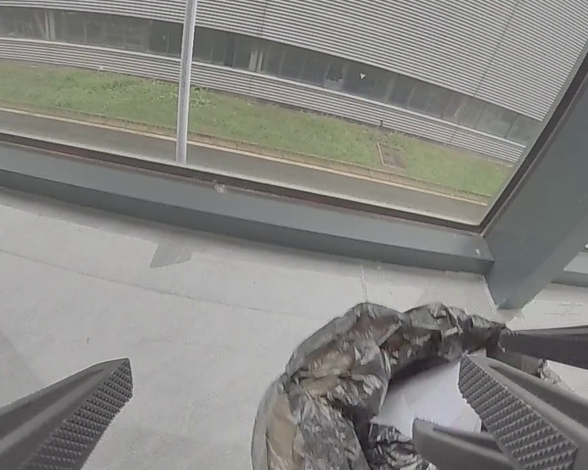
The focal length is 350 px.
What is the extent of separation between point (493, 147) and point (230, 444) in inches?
22.45

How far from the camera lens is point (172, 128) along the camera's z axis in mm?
509

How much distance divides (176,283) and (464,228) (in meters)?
0.515

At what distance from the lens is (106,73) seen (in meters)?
0.441

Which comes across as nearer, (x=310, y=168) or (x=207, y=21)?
(x=207, y=21)

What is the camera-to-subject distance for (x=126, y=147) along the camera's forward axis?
1.735 feet

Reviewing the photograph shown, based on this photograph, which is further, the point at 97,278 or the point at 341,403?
the point at 97,278

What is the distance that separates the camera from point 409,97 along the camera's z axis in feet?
1.530

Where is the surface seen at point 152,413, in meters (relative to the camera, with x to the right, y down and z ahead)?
(-0.155, 0.202, 0.351)

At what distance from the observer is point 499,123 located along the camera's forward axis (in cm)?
48.4

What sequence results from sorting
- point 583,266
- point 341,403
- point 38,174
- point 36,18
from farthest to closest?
point 583,266
point 38,174
point 36,18
point 341,403

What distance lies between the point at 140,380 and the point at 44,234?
274 mm

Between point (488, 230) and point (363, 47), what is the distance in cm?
41.4

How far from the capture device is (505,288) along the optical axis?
1.830 ft

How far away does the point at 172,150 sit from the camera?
0.537 metres

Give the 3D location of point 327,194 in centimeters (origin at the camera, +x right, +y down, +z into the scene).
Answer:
(5.7, -6.8, 58.0)

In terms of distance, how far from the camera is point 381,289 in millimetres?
543

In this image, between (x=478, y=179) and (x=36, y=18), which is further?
(x=478, y=179)

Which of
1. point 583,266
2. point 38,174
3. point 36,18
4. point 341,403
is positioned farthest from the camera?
point 583,266

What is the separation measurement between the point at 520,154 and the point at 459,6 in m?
0.279

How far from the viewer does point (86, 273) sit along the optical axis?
0.439 m

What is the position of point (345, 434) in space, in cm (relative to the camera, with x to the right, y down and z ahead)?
(2.5, 9.8, 15.8)

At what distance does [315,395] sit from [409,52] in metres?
0.438
